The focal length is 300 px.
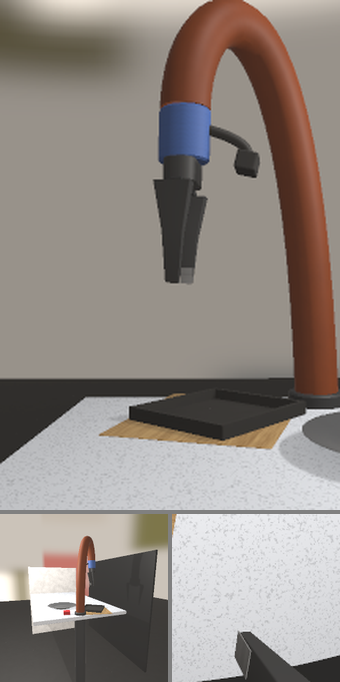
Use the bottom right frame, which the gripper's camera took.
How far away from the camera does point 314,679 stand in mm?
859

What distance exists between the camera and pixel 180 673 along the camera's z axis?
40.4 centimetres

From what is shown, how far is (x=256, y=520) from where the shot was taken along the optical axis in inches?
13.94

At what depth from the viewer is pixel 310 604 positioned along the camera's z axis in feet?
1.416

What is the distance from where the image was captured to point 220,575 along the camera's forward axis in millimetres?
365
